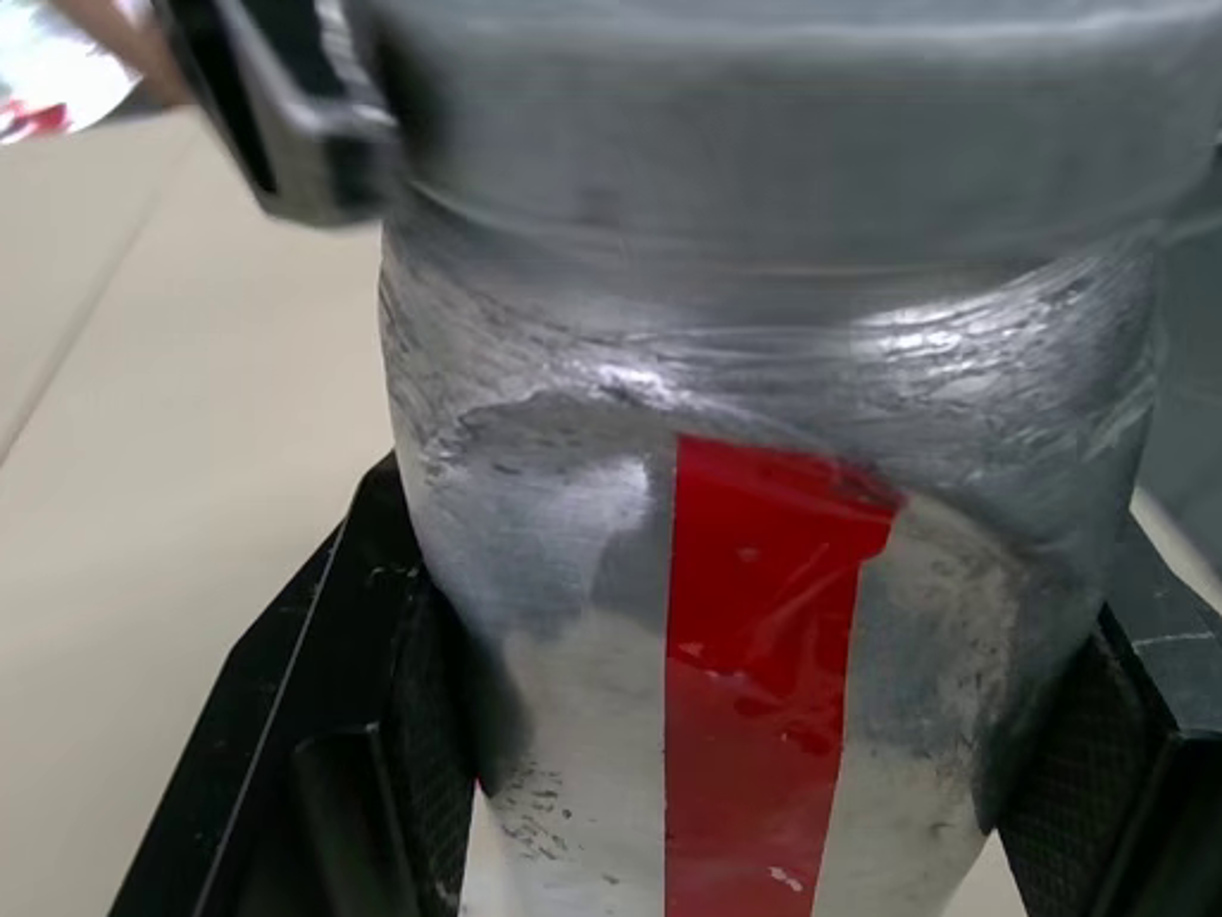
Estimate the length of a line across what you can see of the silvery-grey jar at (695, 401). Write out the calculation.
Physical size ~ 4.8 cm
Edge pixels: (391, 401), (1151, 401)
Size in pixels = 1151 - 391 = 760 px
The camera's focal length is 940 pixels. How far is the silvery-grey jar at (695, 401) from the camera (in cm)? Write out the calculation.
Distance = focal length * physical size / size in pixels = 940 * 4.8 / 760 = 5.9 cm
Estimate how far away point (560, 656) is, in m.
0.061
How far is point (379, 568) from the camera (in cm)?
6.6
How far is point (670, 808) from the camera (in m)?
0.066
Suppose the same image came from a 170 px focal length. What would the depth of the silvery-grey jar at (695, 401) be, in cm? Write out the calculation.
Distance = focal length * physical size / size in pixels = 170 * 4.8 / 760 = 1.1 cm
